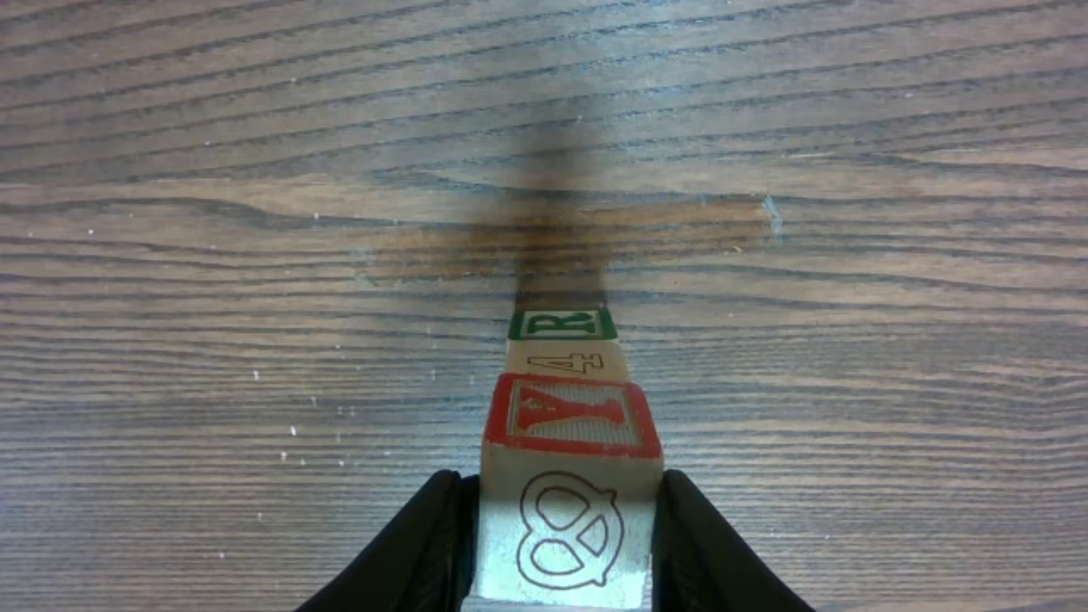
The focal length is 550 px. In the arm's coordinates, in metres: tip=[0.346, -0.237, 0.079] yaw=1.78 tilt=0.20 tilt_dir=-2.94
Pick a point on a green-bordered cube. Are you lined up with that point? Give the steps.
Green-bordered cube: at (534, 323)
Going straight down, the gripper lands at: (541, 503)
Gap right in the image ~ -0.003 m
Gap up in the image ~ 0.011 m
Image right, in the arm's axes = (cos(yaw), sin(yaw)) = (cos(1.78), sin(1.78)) = (-0.208, 0.978)
Image up, in the arm's axes = (-sin(yaw), cos(yaw)) = (-0.978, -0.208)
Move = gap right * image right + gap up * image up = -0.003 * (-0.208, 0.978) + 0.011 * (-0.978, -0.208) = (-0.010, -0.005) m
New position = tip + move = (0.346, -0.237) + (-0.010, -0.005) = (0.336, -0.242) m
Length of the move = sqrt((-0.010)**2 + (-0.005)**2) = 0.011 m
Lined up (within 0.02 m)? 0.011 < 0.02, so yes
